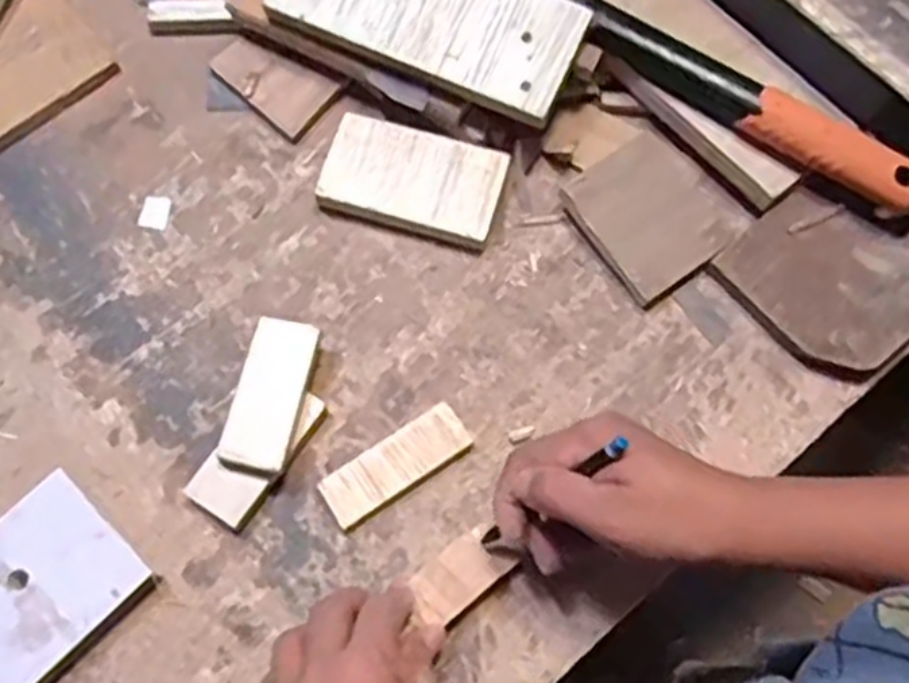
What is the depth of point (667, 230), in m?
0.544
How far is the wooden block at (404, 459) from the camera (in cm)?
49.9
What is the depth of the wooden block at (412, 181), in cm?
55.4
